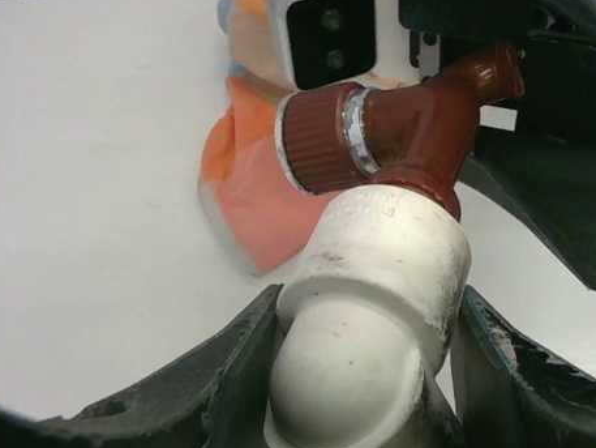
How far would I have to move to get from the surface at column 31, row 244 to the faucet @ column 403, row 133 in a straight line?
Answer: 45.4 cm
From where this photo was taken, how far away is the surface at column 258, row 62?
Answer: 50.2 cm
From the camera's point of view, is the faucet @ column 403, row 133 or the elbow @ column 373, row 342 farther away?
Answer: The faucet
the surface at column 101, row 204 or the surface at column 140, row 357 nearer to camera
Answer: The surface at column 140, row 357
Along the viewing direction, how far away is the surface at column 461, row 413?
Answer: 12.9 cm
